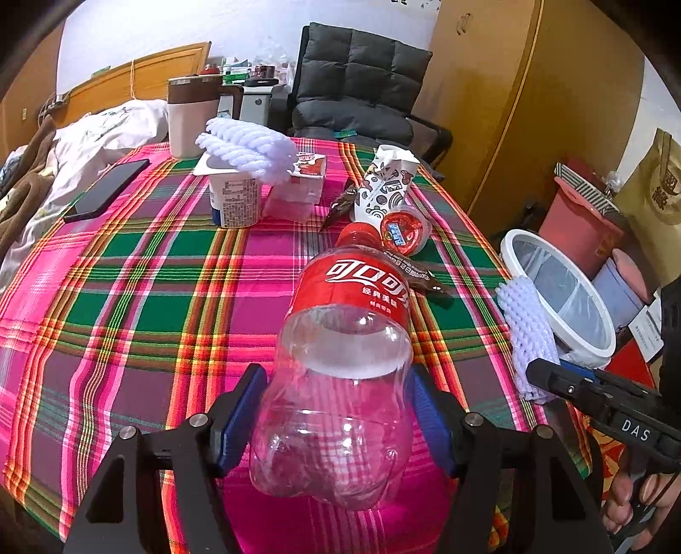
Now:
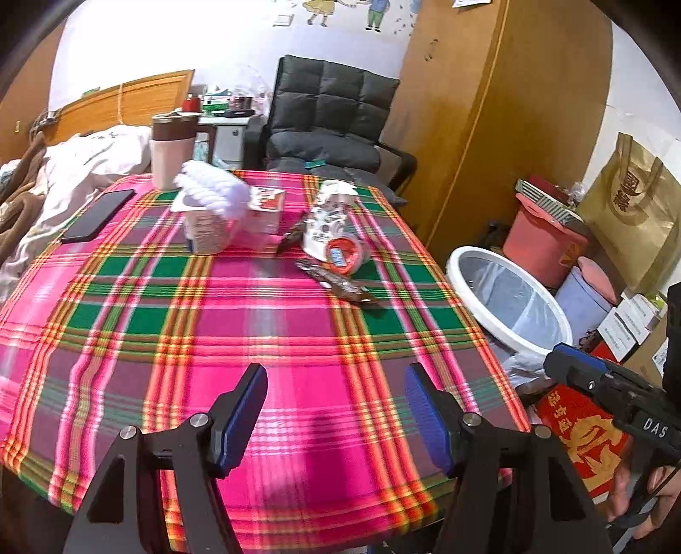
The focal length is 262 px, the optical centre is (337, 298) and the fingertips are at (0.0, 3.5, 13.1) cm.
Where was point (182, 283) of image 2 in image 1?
[208, 263]
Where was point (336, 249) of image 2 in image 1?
[394, 225]
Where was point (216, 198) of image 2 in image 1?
[252, 157]
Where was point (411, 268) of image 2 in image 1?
[469, 250]
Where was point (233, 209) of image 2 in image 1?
[274, 171]
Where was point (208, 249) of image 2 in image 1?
[239, 221]
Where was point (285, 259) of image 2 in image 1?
[333, 234]
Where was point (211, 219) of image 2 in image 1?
[243, 184]
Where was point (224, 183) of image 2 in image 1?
[263, 139]
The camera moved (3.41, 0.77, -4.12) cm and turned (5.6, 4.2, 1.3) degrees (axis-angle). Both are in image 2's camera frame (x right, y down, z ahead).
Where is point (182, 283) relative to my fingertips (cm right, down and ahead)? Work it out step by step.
In image 1: (208, 263)
Lens distortion: too large to triangulate
Depth ≈ 21.5 cm
Right of the camera ≈ -14.6 cm
Down from the camera ≈ -1.4 cm
Offset = (right, down, depth) − fingertips = (-14.6, -1.4, 21.5) − (0.0, 3.5, 13.1) = (-14.6, -4.9, 8.4) cm
Would closing now pinch that exact spot? no
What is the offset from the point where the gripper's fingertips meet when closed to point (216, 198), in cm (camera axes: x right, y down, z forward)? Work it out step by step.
In image 1: (252, 157)
Lens distortion: too large to triangulate
Depth ≈ 19.6 cm
Right of the camera ≈ -10.4 cm
Down from the camera ≈ -8.6 cm
Offset = (right, down, depth) − fingertips = (-10.4, -8.6, 19.6) − (0.0, 3.5, 13.1) = (-10.4, -12.1, 6.5) cm
Would closing now pinch that exact spot? no
